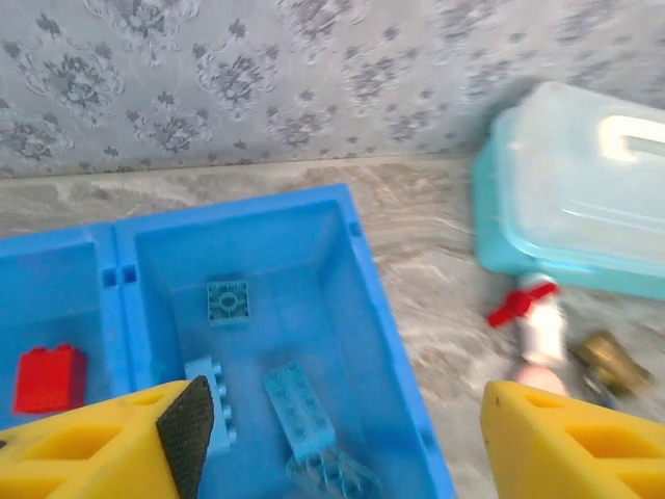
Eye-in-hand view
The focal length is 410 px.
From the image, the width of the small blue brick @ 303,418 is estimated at 3 cm.
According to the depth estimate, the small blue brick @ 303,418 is 29 cm from the camera.
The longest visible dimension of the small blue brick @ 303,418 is 6 cm.
